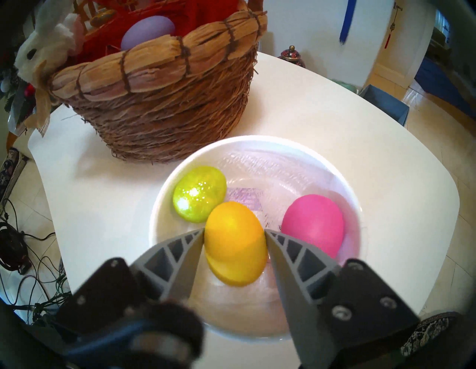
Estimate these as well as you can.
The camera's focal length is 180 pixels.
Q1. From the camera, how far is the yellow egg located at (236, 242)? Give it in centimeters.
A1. 10.5 cm

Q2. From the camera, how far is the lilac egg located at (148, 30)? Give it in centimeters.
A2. 12.8 cm

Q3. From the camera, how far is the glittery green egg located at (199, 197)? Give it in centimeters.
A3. 12.2 cm

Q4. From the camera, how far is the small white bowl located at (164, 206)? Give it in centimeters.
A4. 12.2 cm

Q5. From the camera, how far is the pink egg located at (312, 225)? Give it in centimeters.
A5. 10.9 cm

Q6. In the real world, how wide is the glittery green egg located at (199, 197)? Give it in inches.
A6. 1.7 in

